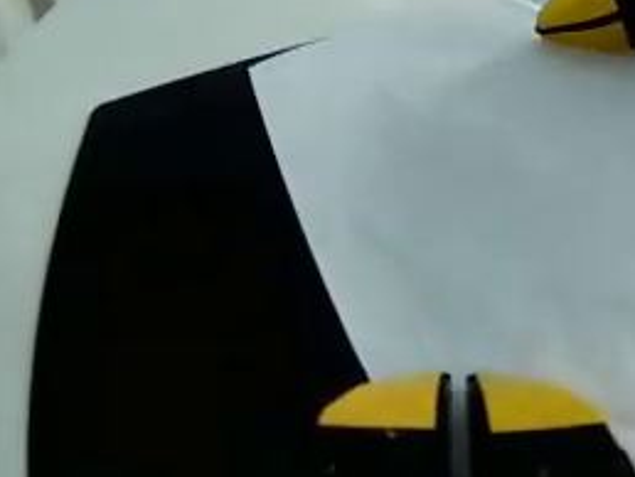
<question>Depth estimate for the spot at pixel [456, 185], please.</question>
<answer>I'd say 0.183 meters.</answer>
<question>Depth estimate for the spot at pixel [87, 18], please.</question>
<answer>I'd say 0.539 meters.</answer>
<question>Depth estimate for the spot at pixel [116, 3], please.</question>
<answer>I'd say 0.562 meters.</answer>
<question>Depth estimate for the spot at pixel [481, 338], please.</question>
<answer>I'd say 0.135 meters.</answer>
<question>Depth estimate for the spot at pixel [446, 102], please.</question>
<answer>I'd say 0.226 meters.</answer>
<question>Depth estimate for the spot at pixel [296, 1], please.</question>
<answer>I'd say 0.413 meters.</answer>
